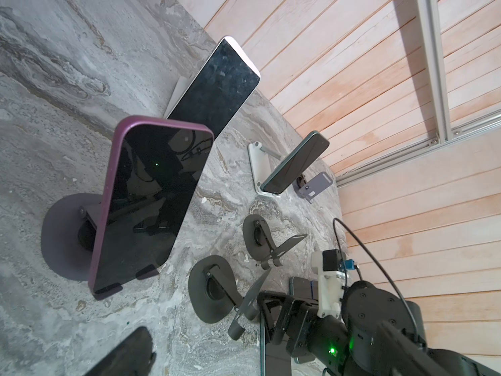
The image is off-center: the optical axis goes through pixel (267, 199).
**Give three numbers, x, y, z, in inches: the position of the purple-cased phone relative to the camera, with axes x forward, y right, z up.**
(6.6, -3.3, 0.1)

